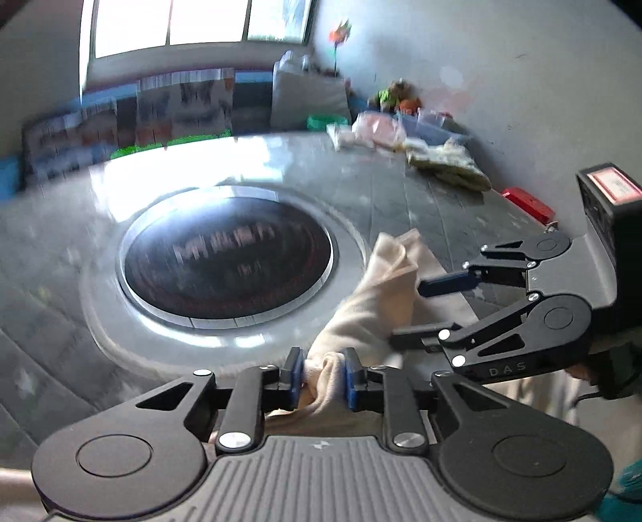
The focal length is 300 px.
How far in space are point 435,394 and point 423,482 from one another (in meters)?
0.045

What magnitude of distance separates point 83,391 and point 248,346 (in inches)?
5.28

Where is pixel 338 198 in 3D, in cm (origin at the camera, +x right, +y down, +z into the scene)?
(2.2, -11.6, 40.9)

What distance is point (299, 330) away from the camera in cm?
22.7

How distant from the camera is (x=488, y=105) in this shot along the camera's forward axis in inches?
54.75

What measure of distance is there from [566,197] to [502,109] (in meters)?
0.641

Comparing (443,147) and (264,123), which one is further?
(264,123)

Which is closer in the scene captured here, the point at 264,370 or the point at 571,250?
the point at 264,370

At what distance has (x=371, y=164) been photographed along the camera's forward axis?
55.3cm

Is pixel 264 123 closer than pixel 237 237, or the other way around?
pixel 237 237

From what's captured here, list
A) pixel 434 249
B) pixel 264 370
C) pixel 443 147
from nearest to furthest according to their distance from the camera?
pixel 264 370, pixel 434 249, pixel 443 147

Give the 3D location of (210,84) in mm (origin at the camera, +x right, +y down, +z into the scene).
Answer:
(-679, -1192, 1427)

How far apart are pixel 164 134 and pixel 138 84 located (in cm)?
50.1

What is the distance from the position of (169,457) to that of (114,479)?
0.014 meters

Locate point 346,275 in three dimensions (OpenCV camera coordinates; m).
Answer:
(0.023, -0.006, 0.285)

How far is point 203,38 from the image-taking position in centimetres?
178.6

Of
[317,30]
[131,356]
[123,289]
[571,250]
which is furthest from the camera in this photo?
[317,30]

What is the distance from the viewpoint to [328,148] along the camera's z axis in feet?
1.939

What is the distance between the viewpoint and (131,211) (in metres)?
0.324

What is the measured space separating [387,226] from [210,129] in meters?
1.620

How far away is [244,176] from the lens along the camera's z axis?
43.1 centimetres

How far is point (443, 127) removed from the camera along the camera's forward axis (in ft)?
4.896

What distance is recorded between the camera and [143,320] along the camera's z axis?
208 mm
